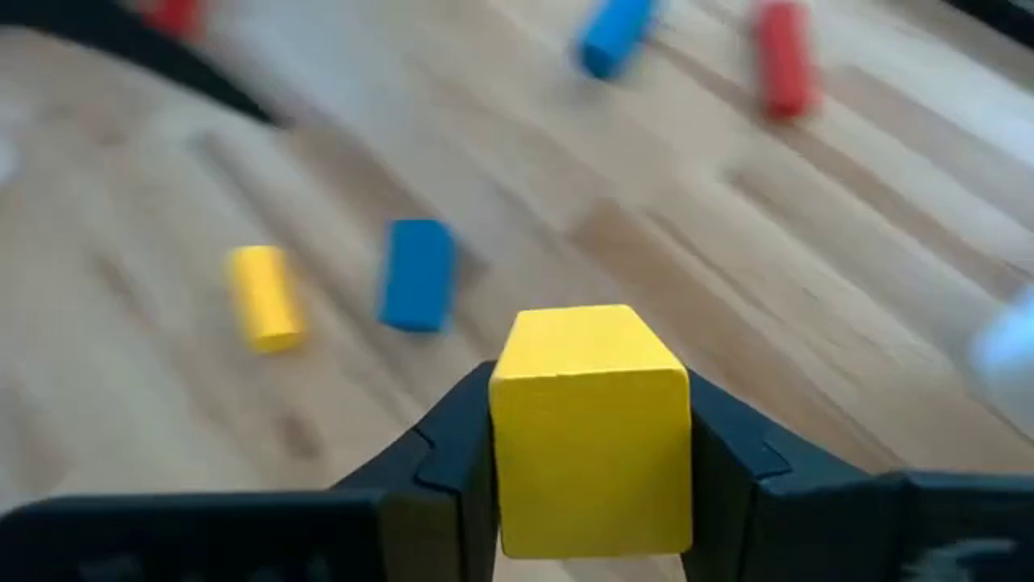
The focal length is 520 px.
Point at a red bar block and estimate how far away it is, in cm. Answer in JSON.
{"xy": [784, 59], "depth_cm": 31.8}
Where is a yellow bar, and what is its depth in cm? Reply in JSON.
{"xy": [267, 307], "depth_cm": 30.6}
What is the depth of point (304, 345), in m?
0.33
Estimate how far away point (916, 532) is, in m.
0.04
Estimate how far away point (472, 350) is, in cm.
31.5
